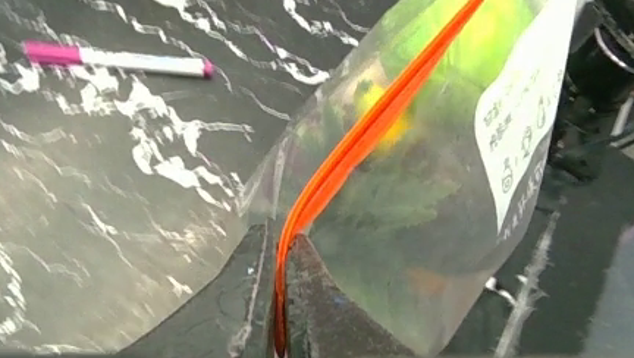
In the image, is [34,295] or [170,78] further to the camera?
[170,78]

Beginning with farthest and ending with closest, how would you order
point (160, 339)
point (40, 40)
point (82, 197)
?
point (40, 40)
point (82, 197)
point (160, 339)

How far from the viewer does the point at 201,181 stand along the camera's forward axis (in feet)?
1.499

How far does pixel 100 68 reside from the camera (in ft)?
1.568

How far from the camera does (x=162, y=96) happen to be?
48.0cm

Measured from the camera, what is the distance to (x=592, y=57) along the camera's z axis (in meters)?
0.525

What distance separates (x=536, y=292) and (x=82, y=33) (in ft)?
1.312

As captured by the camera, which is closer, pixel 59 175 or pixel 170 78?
pixel 59 175

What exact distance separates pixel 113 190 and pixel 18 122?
3.41 inches

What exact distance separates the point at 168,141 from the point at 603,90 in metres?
0.361

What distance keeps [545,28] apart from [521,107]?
0.107 ft

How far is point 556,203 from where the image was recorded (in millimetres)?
518

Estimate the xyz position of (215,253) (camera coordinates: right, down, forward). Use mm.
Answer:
(-70, 51, 436)

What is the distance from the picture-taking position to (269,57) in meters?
0.518

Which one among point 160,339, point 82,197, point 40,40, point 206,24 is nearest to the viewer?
point 160,339

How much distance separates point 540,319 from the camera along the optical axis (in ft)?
1.539

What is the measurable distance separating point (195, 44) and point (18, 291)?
0.760 feet

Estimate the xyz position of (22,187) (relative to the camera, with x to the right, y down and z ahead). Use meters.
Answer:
(-0.201, 0.005, 0.424)

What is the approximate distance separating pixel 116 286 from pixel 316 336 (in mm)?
355

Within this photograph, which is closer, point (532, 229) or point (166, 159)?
point (166, 159)

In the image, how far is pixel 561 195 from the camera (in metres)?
0.522

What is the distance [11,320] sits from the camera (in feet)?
1.264

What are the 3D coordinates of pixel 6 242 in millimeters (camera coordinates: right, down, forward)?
(-203, 42, 405)
